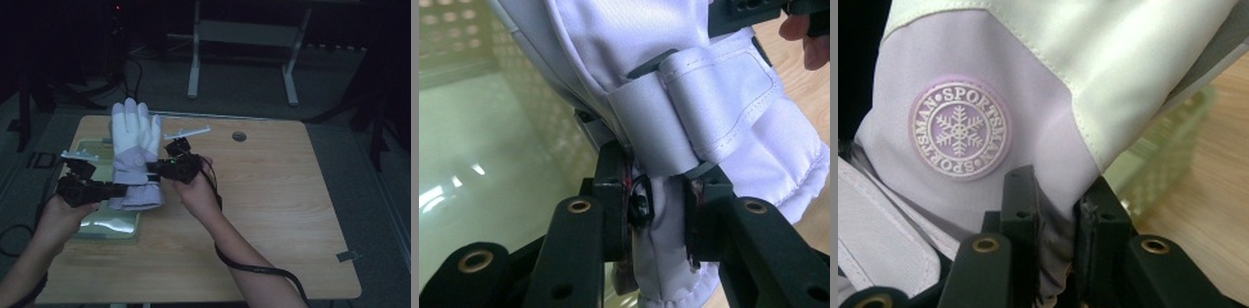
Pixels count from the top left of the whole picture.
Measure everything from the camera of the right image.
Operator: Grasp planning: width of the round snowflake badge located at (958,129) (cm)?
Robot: Roughly 2.7cm.
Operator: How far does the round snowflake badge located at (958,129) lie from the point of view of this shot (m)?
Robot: Its depth is about 0.092m.
